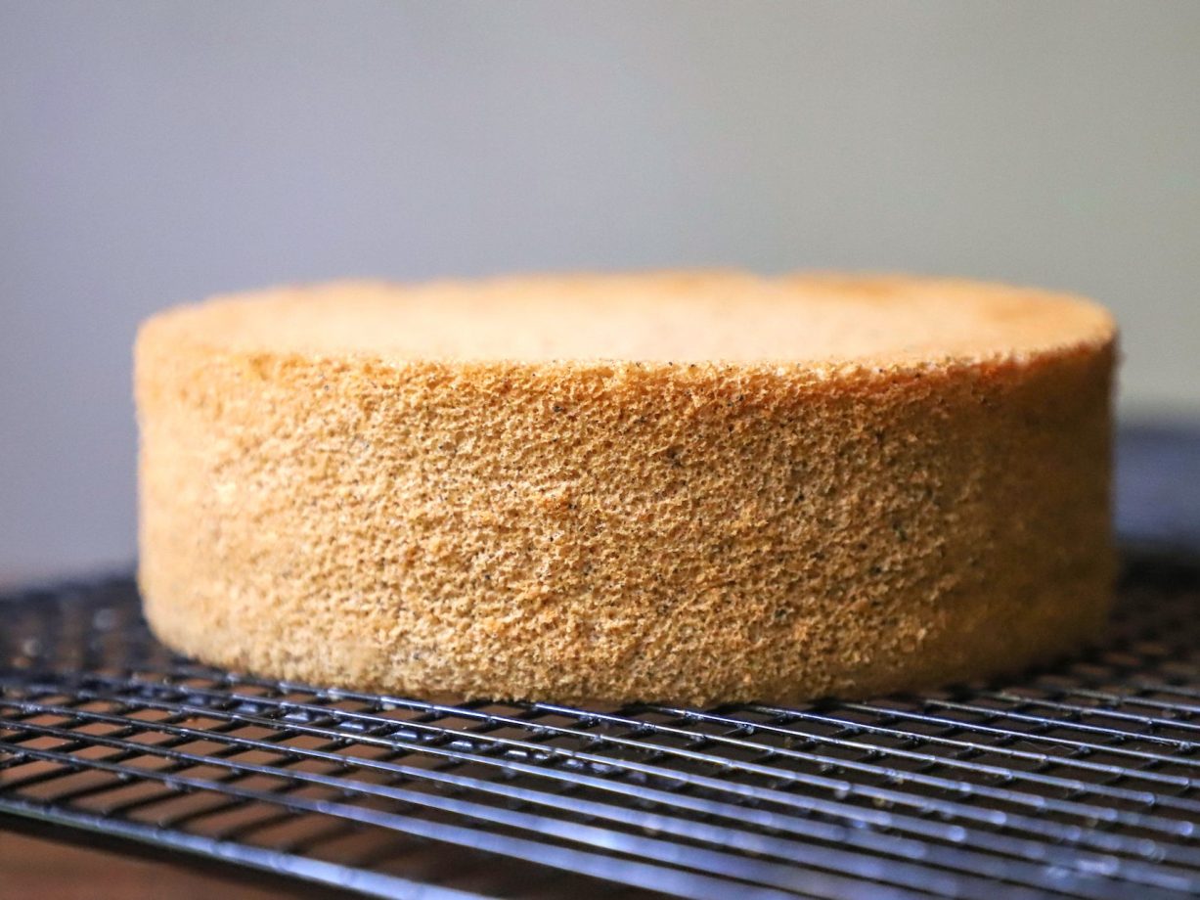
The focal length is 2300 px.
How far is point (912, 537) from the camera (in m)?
0.47
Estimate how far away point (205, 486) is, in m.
0.50
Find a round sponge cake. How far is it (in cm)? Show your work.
Position in the image: (625, 481)
Edge pixels: (143, 488), (1108, 481)
Size in the image = sqrt((1108 - 143)^2 + (488 - 481)^2) = 965 px
Actual size ≈ 19.8 cm
Depth = focal length * actual size / size in the image = 2300 * 19.8 / 965 = 47.2 cm
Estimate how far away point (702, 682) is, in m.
0.46
